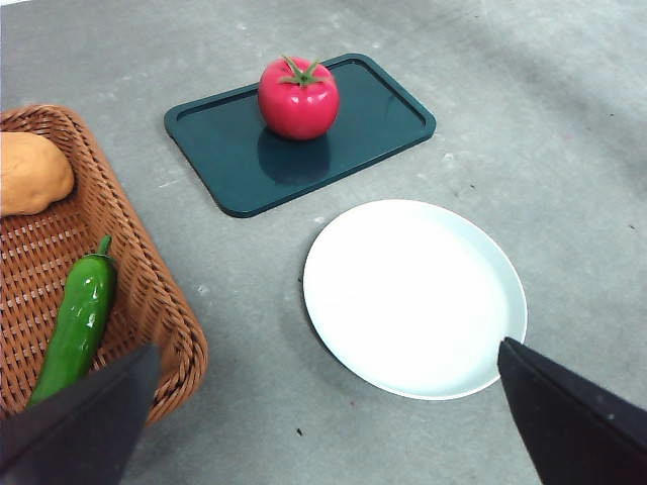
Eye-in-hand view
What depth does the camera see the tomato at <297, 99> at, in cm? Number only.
43.6

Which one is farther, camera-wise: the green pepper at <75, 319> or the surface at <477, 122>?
surface at <477, 122>

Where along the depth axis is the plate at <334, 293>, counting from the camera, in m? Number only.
0.381

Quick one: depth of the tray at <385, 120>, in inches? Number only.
20.5

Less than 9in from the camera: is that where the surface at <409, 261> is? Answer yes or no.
No

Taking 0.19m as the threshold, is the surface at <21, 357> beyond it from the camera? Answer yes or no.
Yes

